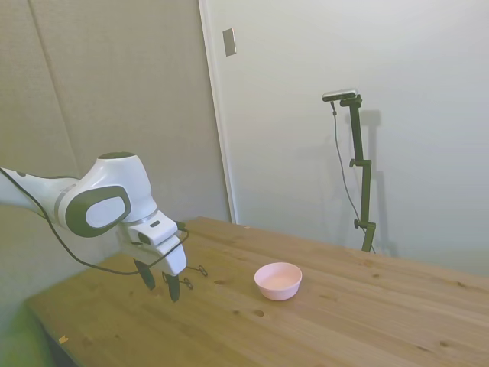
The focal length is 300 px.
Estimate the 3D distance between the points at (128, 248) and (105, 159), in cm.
23.5
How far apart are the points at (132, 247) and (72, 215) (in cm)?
20.2
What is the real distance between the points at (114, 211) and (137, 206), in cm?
5.9
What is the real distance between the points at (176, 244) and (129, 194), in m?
0.136
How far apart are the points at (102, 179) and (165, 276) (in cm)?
25.1
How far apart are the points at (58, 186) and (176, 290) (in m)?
0.325
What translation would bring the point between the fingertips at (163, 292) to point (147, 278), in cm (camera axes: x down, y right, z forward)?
-3.1, -4.2, 0.5
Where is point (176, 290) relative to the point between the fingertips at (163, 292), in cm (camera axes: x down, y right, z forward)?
-2.0, 3.8, -4.0
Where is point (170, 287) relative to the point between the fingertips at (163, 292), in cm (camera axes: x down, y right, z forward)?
-3.1, 3.0, -5.7
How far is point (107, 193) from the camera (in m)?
0.526
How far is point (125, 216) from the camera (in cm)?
55.9
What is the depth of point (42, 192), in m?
0.558
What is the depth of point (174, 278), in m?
0.660
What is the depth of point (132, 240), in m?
0.610
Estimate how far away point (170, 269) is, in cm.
60.3
